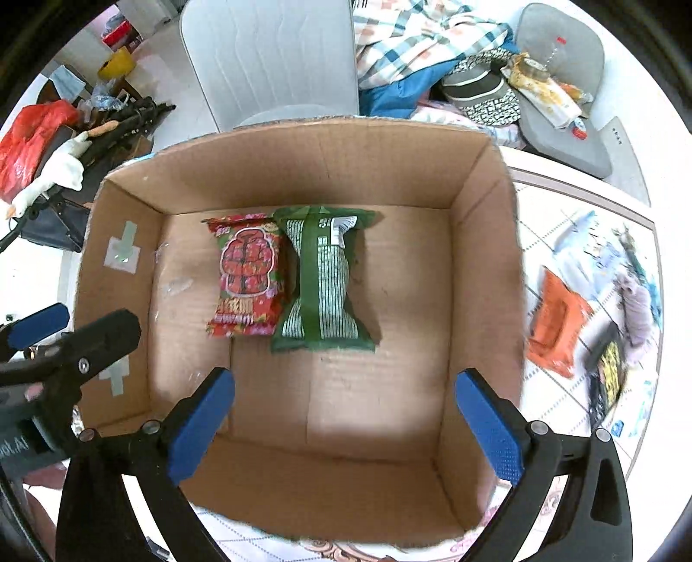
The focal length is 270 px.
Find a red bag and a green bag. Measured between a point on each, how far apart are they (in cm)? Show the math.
Red bag: pixel (247, 277), depth ≈ 21.5 cm
Green bag: pixel (322, 281), depth ≈ 18.0 cm
Gap in the image plane ≈ 6.7 cm
Depth gap = 21.5 - 18.0 = 3.5 cm
Total distance = √(gap in the image plane² + depth gap²) = √(6.7² + 3.5²) = 7.6 cm
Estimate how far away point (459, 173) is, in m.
0.171
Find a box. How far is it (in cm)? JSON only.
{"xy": [303, 164], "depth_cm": 18.0}
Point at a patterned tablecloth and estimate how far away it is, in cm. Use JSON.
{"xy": [537, 209], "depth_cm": 22.7}
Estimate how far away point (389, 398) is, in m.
0.217
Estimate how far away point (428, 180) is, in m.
0.188
